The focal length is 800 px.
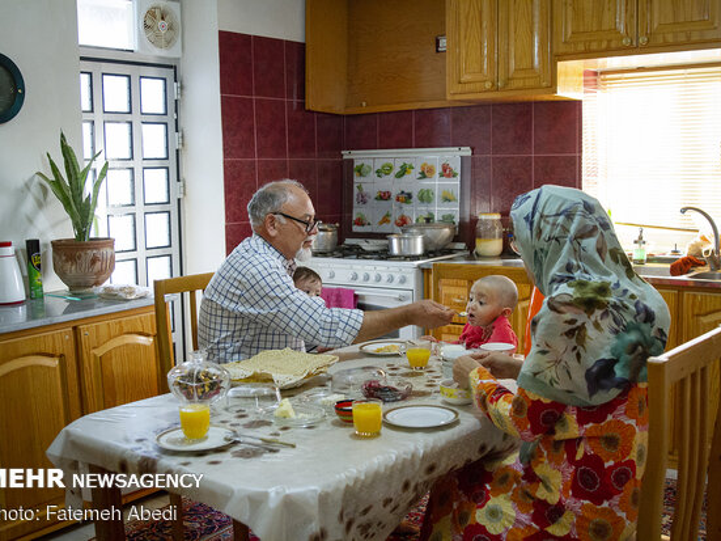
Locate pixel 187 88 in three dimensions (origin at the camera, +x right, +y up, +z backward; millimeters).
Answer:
(-952, 1003, -4399)

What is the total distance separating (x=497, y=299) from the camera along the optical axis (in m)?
2.52

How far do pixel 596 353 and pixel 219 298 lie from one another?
1.27 meters

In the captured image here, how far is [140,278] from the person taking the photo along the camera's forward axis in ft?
14.0

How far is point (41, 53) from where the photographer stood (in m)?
3.41

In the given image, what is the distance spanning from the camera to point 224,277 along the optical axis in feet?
8.25

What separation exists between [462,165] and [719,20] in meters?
1.64

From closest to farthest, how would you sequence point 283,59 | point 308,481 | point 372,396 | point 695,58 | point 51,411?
1. point 308,481
2. point 372,396
3. point 51,411
4. point 695,58
5. point 283,59

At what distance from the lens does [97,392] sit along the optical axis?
3.10m

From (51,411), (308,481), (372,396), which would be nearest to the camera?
(308,481)

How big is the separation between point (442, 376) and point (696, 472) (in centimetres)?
75

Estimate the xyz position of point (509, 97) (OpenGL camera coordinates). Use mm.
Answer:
(779, 901, -4157)

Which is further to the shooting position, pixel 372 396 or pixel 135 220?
pixel 135 220

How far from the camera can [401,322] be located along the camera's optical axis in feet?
8.52

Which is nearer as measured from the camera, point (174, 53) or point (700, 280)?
point (700, 280)

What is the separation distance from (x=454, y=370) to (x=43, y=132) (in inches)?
89.8

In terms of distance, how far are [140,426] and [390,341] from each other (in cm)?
104

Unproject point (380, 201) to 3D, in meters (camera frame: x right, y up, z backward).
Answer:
(0.12, 0.44, -5.02)

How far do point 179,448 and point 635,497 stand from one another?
98 centimetres

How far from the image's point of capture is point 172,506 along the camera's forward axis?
102 inches

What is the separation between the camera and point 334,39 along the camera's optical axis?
16.4 feet

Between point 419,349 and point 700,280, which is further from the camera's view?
point 700,280

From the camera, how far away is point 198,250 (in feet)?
14.7
